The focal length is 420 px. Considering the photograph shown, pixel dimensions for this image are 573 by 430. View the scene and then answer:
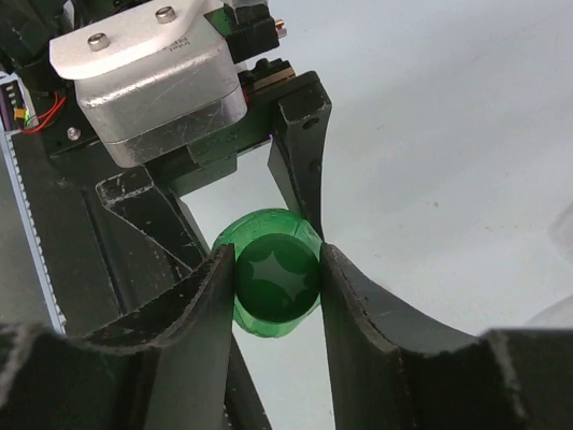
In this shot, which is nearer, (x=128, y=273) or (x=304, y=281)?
(x=304, y=281)

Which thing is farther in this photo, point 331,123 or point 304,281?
point 331,123

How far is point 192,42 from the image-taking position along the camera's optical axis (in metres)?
0.11

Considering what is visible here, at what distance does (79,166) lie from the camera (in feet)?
1.49

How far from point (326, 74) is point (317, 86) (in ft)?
1.10

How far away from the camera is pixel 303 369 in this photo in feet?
1.33

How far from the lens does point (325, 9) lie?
0.51 metres

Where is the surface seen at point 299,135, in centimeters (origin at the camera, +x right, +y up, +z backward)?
(0.6, 3.4, -18.3)

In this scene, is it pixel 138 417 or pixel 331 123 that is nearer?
pixel 138 417

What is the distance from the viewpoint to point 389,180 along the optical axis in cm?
45.3

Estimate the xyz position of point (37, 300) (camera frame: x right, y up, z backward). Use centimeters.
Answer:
(-25.2, -8.6, -41.9)

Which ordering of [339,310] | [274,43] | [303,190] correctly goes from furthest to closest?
[303,190] → [274,43] → [339,310]

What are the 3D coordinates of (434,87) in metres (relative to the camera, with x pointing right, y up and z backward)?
(0.170, 0.147, -0.481)

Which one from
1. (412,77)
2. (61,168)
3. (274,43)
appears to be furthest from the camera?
(412,77)

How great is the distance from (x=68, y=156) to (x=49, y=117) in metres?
0.05

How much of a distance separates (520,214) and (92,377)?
1.571ft

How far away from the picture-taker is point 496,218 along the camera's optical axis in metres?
0.44

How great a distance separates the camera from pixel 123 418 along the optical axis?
55mm

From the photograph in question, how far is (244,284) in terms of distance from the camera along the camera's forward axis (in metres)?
0.14

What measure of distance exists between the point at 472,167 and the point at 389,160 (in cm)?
9.0

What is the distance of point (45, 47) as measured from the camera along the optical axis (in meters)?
0.41

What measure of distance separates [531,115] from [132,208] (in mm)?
468

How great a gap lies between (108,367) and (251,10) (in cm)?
10.5
